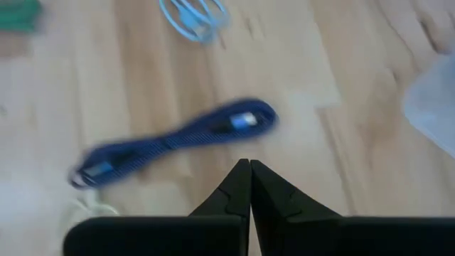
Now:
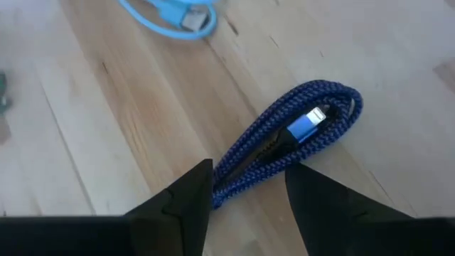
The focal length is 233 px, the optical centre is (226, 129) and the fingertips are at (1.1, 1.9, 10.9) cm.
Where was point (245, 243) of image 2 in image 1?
[182, 176]
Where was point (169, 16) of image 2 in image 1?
[185, 20]
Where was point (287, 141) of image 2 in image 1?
[228, 126]
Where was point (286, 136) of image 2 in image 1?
[229, 123]
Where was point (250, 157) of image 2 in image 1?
[203, 127]
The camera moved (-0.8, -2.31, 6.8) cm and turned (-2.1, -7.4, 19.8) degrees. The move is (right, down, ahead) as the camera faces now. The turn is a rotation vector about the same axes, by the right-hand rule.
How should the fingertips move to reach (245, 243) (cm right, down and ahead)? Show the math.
In image 1: (182, 176)
Lens distortion: small
Without the rotation = (182, 176) rotated by (2.1, 7.4, -19.8) degrees = (229, 174)
Parallax in y = 174 - 243 = -69 px
Pixels from centre = 174 - 129 = 45 px
Depth = (focal length * move down - pixels from centre * move ahead) / parallax = (233 * (-2.31) - 45 * 6.8) / (-69) = (-538.23 - 306) / (-69) = -844.23 / (-69) = 12.2 cm
Right of the camera = (x - centre x) * depth / focal length = (245 - 226) * 12.2 / 233 = 1.0 cm
Down from the camera = (y - centre y) * depth / focal length = (243 - 129) * 12.2 / 233 = 6.0 cm
Offset = (right, down, depth) - fingertips = (1.0, 6.0, 12.2) - (1.1, 1.9, 10.9) = (-0.1, 4.1, 1.3) cm
Between the fingers? no
